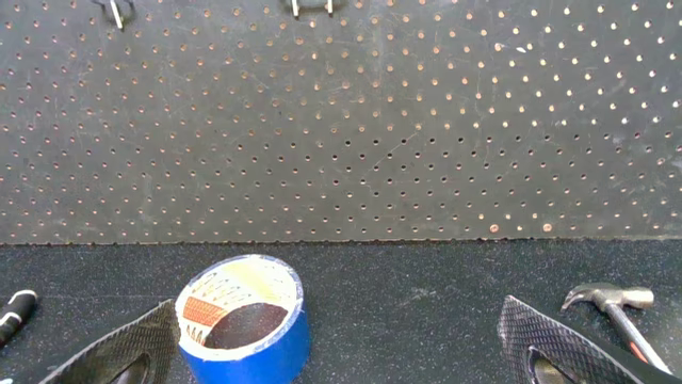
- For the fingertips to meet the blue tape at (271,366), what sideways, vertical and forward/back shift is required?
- left 4.4 centimeters, down 12.3 centimeters, forward 6.6 centimeters
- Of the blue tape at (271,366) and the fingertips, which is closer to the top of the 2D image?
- the fingertips
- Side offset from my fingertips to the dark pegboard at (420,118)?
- right 6.8 centimeters
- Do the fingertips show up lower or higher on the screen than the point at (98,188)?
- lower
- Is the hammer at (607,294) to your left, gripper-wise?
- no
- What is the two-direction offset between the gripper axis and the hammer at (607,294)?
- right 20.5 centimeters, down 12.0 centimeters
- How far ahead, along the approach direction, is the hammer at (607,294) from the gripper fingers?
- 12.9 centimeters
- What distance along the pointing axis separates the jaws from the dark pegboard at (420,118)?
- 23.5 centimeters
